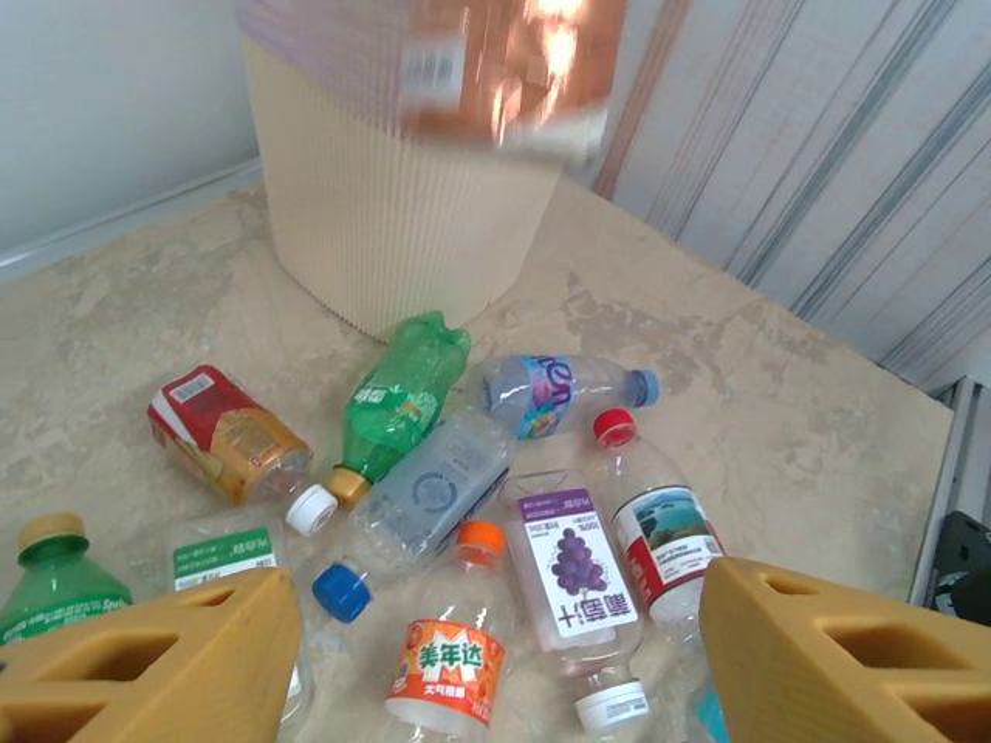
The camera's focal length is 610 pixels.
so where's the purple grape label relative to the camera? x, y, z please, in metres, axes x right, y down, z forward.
(0.049, 0.126, 0.383)
